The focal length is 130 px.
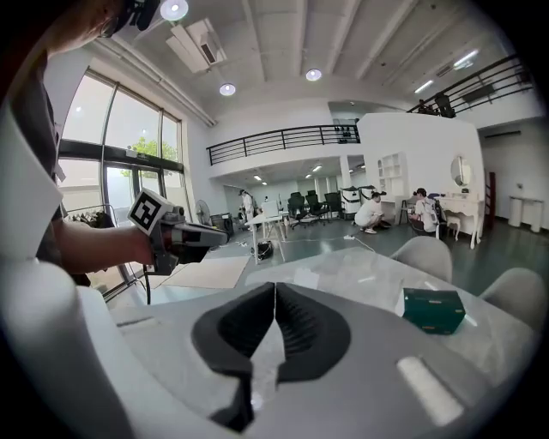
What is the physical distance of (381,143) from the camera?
10.001 ft

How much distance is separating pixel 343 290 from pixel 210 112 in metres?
7.066

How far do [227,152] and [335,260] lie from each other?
18.358 feet

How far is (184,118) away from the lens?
3.293 m

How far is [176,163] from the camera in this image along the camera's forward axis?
10.990ft

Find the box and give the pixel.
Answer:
(432,309)

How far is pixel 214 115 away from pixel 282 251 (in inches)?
244.03

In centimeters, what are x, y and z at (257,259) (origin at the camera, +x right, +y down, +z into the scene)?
(-32.3, 73.9, 225.1)

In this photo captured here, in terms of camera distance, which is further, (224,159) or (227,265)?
(224,159)

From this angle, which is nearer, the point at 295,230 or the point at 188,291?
the point at 188,291

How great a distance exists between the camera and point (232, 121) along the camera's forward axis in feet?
14.728

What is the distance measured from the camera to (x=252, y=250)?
278.0 cm

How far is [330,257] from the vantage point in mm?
619

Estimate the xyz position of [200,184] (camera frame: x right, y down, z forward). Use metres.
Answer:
(-2.723, -1.215, 4.202)

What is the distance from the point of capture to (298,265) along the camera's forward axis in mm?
607

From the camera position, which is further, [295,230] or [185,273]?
[295,230]

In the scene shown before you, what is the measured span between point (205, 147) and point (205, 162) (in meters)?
0.707

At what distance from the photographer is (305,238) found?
3.181 m
